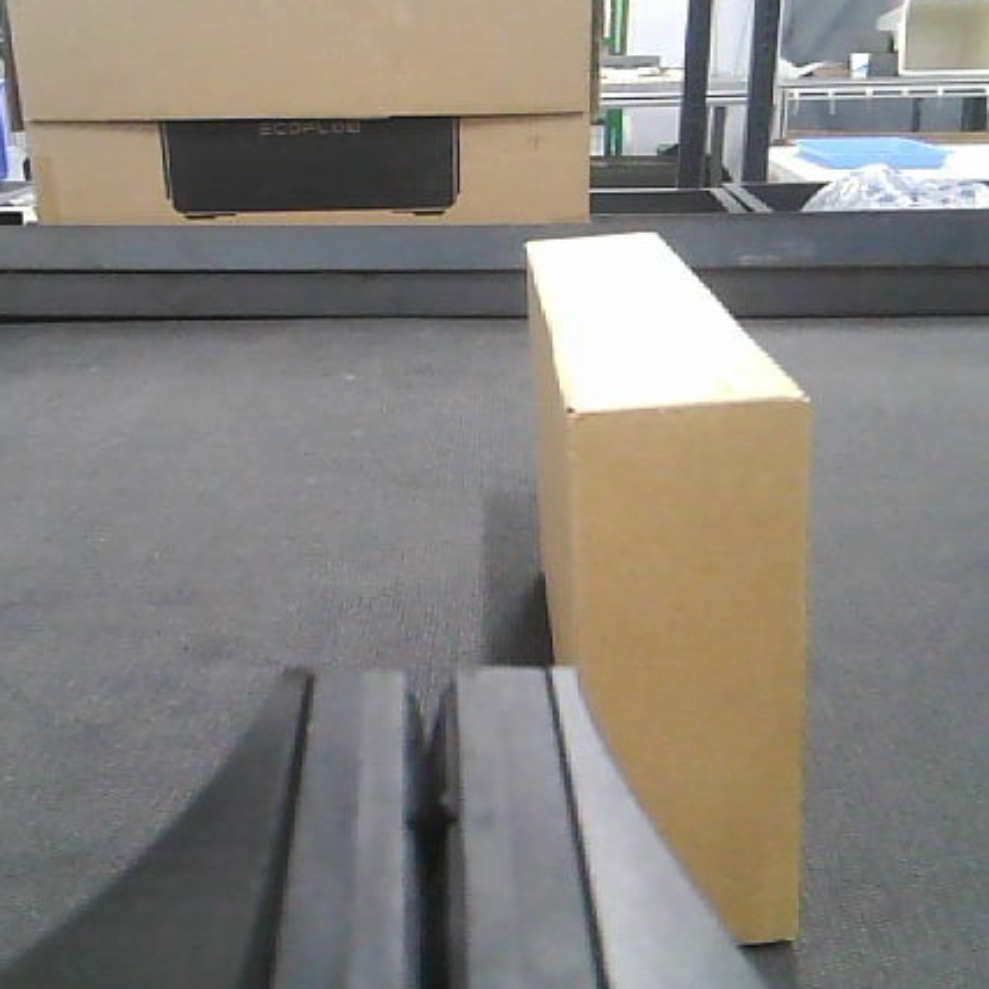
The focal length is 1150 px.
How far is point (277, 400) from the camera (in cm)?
76.7
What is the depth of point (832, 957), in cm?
29.8
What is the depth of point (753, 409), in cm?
25.7
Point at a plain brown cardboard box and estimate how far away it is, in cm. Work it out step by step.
Location: (133, 40)
Edge pixels: (21, 88), (592, 79)
Apparent size = √((592 - 21)² + (88 - 79)²) = 571 px
Physical size ≈ 46.3 cm
Distance = focal length · physical size / apparent size = 1150 · 46.3 / 571 = 93.2 cm
